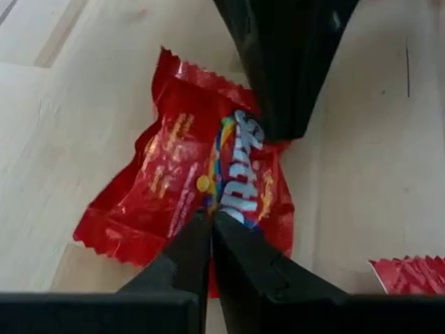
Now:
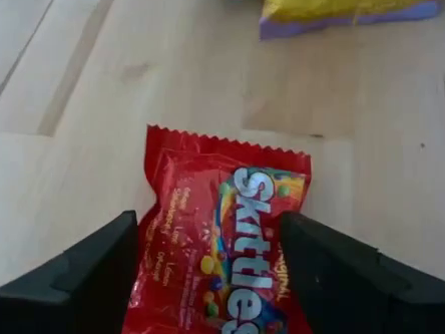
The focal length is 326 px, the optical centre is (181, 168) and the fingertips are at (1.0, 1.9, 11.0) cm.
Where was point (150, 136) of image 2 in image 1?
[162, 59]
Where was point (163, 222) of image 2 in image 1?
[166, 139]
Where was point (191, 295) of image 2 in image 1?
[184, 209]
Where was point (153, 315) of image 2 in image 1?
[143, 224]
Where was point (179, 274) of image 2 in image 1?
[176, 188]
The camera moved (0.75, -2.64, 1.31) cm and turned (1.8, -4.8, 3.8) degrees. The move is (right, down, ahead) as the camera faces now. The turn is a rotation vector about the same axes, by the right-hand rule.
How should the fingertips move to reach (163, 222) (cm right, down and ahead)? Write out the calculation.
Match in image 1: (166, 139)
Lens distortion: small
With the camera's turn undone = (166, 139) rotated by (-1.8, 4.8, -3.8) degrees = (192, 149)
Parallax in y = 149 − 222 = -73 px
Pixels from centre = 149 − 168 = -19 px
Depth = (focal length × move down − pixels from centre × move ahead) ÷ parallax = (326 × (-2.64) − (-19) × 1.31) ÷ (-73) = (-860.64 − (-24.89)) ÷ (-73) = -835.75 ÷ (-73) = 11.4 cm
Right of the camera = (x − centre x) × depth ÷ focal length = (163 − 181) × 11.4 ÷ 326 = -0.6 cm
Down from the camera = (y − centre y) × depth ÷ focal length = (222 − 168) × 11.4 ÷ 326 = 1.9 cm
Offset = (right, down, depth) − fingertips = (-0.6, 1.9, 11.4) − (1.0, 1.9, 11.0) = (-1.6, 0.0, 0.4) cm
If I closed now, would that point be between the fingertips? maybe
